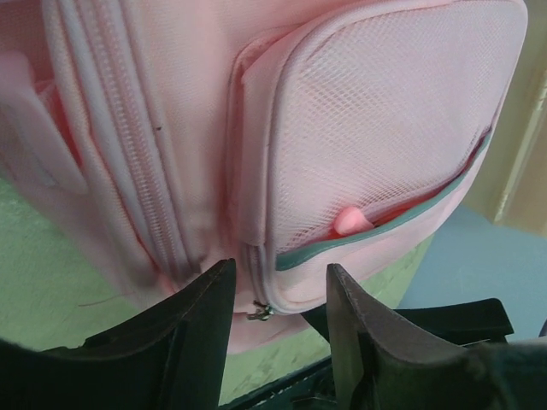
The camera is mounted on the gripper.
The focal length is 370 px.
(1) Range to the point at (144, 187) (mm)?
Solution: 111
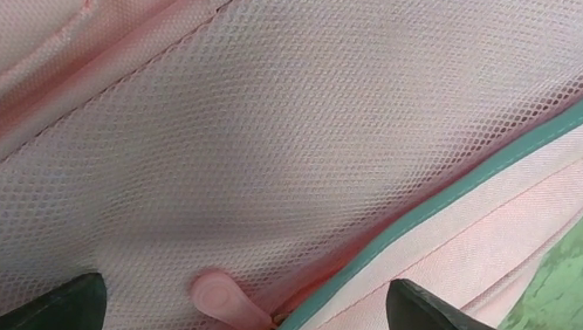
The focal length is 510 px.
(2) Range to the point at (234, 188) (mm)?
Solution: 128
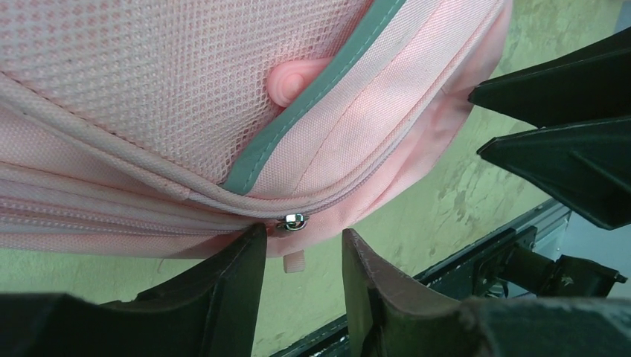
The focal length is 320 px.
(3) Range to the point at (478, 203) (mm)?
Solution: 451
